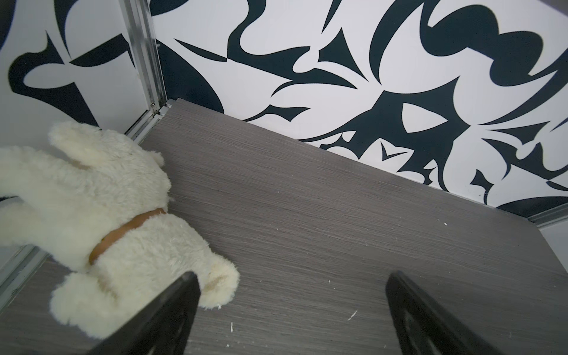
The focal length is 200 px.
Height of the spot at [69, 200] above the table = 11.3 centimetres.
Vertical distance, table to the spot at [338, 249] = 0.0 centimetres.
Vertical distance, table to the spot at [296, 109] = 6.2 centimetres.
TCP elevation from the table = 23.5 centimetres.
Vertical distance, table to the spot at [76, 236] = 9.3 centimetres.
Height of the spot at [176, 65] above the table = 6.5 centimetres.
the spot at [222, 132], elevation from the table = 0.0 centimetres.
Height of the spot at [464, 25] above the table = 30.9 centimetres.
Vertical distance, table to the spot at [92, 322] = 9.5 centimetres.
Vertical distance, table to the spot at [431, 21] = 29.6 centimetres.
